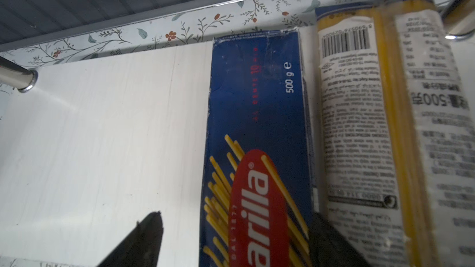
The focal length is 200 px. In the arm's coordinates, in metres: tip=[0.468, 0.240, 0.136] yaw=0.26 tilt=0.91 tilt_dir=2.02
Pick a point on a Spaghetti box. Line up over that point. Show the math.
Spaghetti box: at (255, 204)
Spot straight below the gripper: (240, 221)
Offset right in the picture ≈ 0.009 m
Offset up in the picture ≈ 0.008 m
Picture right, in the arm's axes = (cos(yaw), sin(yaw)) = (cos(0.26), sin(0.26)) = (0.966, 0.257)
Picture up, in the arm's axes = (-sin(yaw), cos(yaw)) = (-0.257, 0.966)
Move = offset right × picture right + offset up × picture up = 0.009 × (0.966, 0.257) + 0.008 × (-0.257, 0.966) = (0.007, 0.010) m
New position = tip + move = (0.468, 0.240) + (0.007, 0.010) = (0.475, 0.250) m
Distance to move = √(0.007² + 0.010²) = 0.012 m
Lined up already (within 0.02 m)? 0.012 < 0.02, so yes
